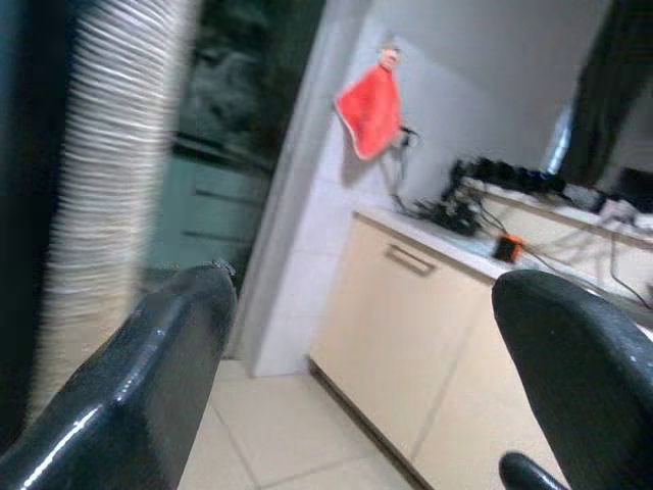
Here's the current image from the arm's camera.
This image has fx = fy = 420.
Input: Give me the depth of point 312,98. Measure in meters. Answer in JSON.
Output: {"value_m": 1.194}
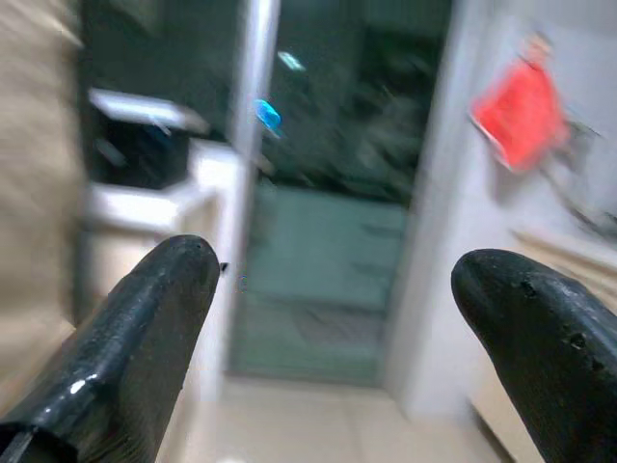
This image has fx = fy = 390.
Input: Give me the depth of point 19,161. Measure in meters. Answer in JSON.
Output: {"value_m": 0.349}
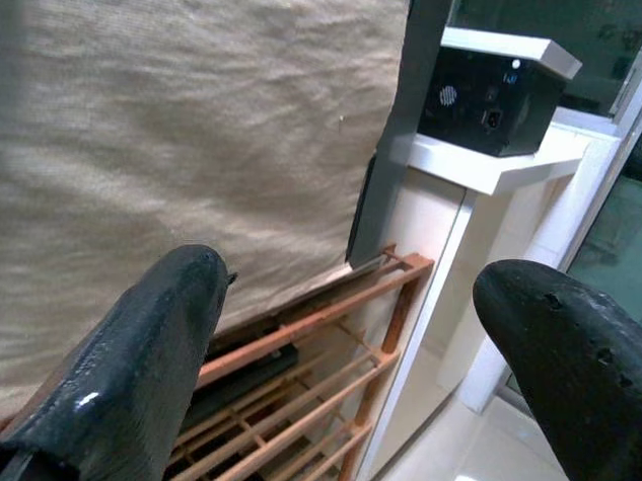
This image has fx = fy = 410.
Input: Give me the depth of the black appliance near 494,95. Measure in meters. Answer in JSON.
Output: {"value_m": 0.585}
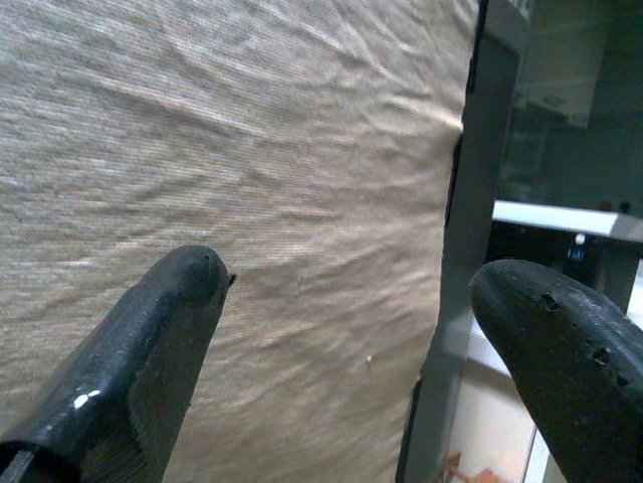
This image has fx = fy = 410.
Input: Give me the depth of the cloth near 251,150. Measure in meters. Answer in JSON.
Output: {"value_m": 0.187}
